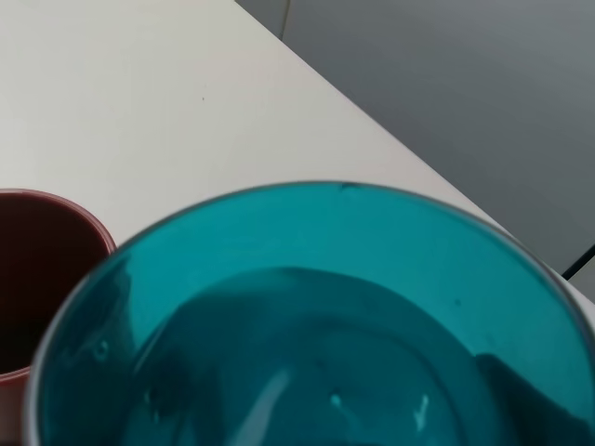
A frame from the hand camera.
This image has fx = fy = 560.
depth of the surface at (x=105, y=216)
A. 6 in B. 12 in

B

